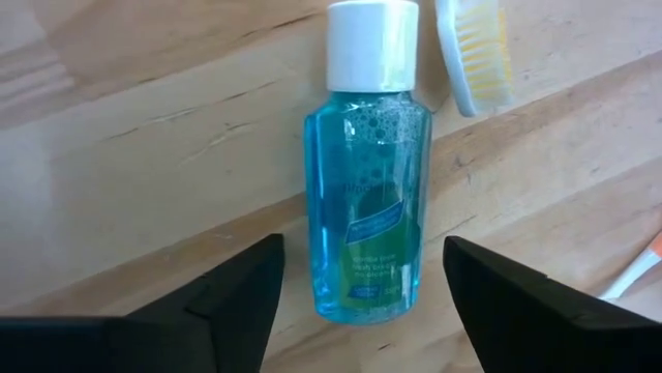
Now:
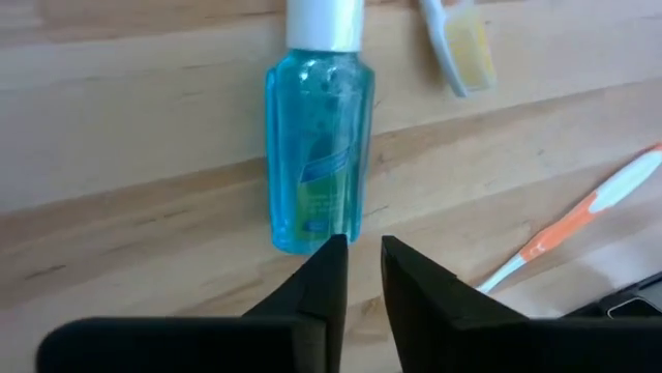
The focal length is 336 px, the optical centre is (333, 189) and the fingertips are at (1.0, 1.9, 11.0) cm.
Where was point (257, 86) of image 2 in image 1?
[299, 118]
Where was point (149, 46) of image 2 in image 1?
[179, 85]
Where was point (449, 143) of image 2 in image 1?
[539, 128]
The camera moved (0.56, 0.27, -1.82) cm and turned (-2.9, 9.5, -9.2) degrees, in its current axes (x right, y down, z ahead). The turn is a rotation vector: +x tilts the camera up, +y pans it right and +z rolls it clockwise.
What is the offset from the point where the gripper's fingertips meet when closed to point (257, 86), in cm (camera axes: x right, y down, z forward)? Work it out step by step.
Same point in image 1: (299, 118)
Lens distortion: small
Corrected for the turn = (299, 118) rotated by (2.9, -9.5, 9.2) degrees = (255, 88)
Parallax in x = 255 - 257 = -2 px, too small to triangulate
Depth ~ 11.1 cm
Right of the camera = (x - centre x) * depth / focal length = (257 - 333) * 11.1 / 336 = -2.5 cm
Down from the camera = (y - centre y) * depth / focal length = (86 - 189) * 11.1 / 336 = -3.4 cm
Offset = (right, down, depth) - fingertips = (-2.5, -3.4, 11.1) - (1.0, 1.9, 11.0) = (-3.5, -5.3, 0.1) cm
Between the fingers? no
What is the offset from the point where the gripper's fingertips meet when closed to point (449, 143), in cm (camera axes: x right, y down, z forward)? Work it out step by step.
Same point in image 1: (539, 128)
Lens distortion: small
Corrected for the turn = (539, 128) rotated by (2.9, -9.5, 9.2) degrees = (478, 143)
Parallax in x = 478 - 449 = 29 px
Pixels from centre = 478 - 333 = 145 px
Depth = (focal length * move right - pixels from centre * move ahead) / parallax = (336 * 0.56 - 145 * (-1.82)) / 29 = (188.16 - (-263.9)) / 29 = 452.06 / 29 = 15.6 cm
Right of the camera = (x - centre x) * depth / focal length = (449 - 333) * 15.6 / 336 = 5.4 cm
Down from the camera = (y - centre y) * depth / focal length = (143 - 189) * 15.6 / 336 = -2.1 cm
Offset = (right, down, depth) - fingertips = (5.4, -2.1, 15.6) - (1.0, 1.9, 11.0) = (4.4, -4.0, 4.6) cm
Between the fingers? no
